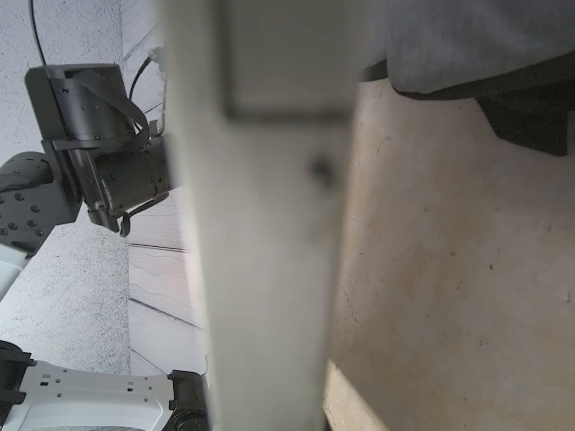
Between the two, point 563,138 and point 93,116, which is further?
point 93,116

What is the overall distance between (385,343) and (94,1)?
806mm

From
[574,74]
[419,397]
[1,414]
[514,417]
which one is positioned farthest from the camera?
[1,414]

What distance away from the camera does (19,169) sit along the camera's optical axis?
238 millimetres

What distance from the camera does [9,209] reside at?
0.792 ft

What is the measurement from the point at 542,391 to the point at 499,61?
14.9 centimetres

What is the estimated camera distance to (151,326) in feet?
2.413

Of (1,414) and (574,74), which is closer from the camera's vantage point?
(574,74)

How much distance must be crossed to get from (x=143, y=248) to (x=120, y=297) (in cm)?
12.3

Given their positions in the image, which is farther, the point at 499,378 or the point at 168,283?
the point at 168,283

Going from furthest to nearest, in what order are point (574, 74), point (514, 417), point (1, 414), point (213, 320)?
point (1, 414) → point (514, 417) → point (574, 74) → point (213, 320)

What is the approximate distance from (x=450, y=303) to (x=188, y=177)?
203 mm

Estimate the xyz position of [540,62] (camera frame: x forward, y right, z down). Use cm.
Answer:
(10.8, 8.9, -5.1)

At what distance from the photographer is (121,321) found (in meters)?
0.710

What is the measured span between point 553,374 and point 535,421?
26 mm

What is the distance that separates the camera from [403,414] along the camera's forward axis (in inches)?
8.91

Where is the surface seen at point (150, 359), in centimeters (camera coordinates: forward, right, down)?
(75.3, -35.6, 34.9)

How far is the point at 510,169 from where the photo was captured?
0.166 metres

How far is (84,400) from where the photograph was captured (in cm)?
37.9

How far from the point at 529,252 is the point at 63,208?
0.336m

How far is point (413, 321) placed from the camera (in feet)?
0.723

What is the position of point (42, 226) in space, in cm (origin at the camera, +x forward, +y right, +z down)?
(25.5, -21.6, 0.9)

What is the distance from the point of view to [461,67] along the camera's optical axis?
13.0cm
